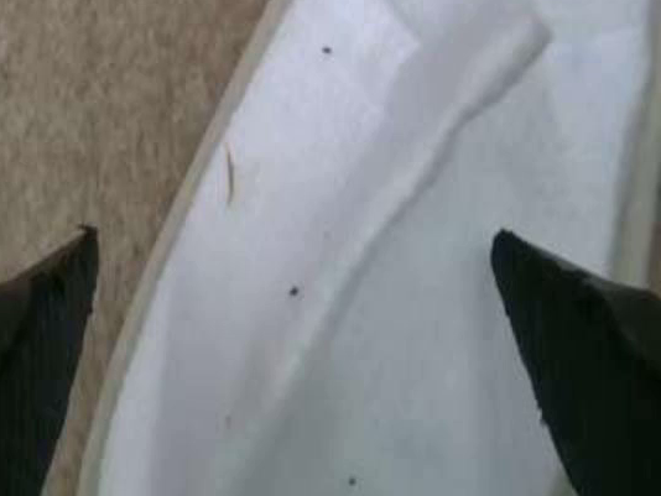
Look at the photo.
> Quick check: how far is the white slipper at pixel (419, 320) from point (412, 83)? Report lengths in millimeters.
41 mm
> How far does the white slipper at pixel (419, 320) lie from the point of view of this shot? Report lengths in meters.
0.129 m
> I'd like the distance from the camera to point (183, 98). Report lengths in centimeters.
17.9 cm
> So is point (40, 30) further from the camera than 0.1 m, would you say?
yes
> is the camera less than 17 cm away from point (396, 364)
yes
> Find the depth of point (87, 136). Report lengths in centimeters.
18.4 cm
